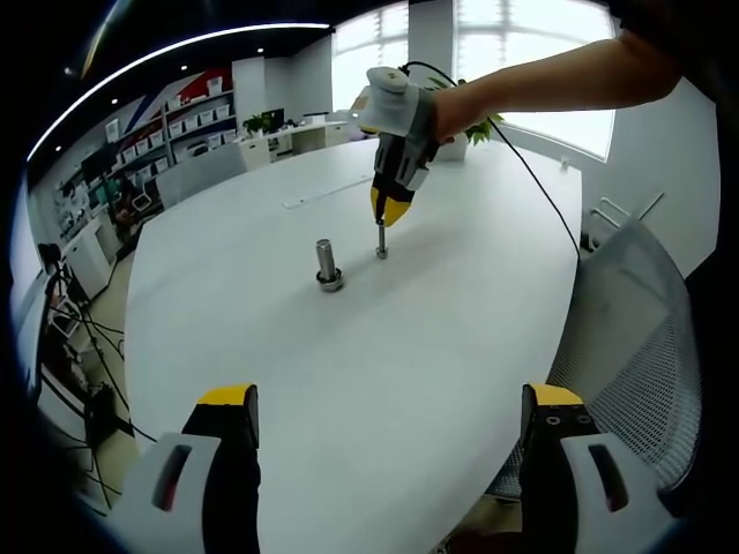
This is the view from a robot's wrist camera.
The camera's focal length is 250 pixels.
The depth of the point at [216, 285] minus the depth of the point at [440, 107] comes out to 10.4 cm.
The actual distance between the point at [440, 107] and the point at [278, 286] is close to 30.0 cm.
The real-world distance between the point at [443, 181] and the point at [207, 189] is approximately 88.2 cm.
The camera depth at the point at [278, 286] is 31.2 cm.
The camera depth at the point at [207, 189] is 73.4 cm.
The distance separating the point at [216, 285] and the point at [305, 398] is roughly 24.1 cm.
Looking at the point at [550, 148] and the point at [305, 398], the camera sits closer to the point at [305, 398].
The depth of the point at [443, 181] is 65.5 cm.
